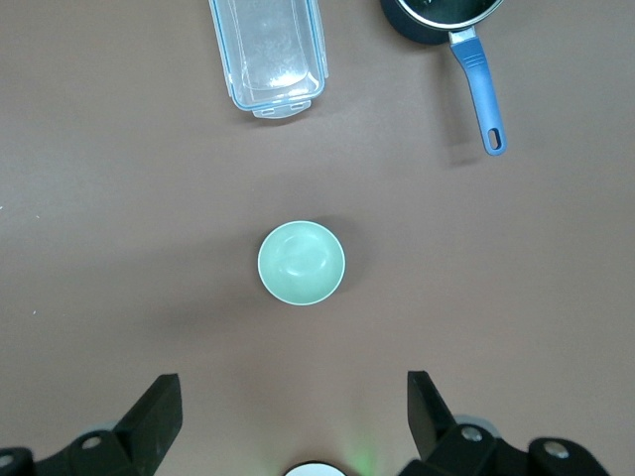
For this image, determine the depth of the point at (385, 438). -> 70.5 cm or so.
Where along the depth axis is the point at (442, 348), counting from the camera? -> Somewhere near 67.3 cm.
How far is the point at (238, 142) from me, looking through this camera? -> Looks like 60.7 cm.
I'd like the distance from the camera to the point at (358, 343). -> Depth: 67.1 cm.
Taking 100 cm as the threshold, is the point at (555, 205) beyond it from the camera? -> no
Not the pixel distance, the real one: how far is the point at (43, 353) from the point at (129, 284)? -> Looks like 20.8 cm.
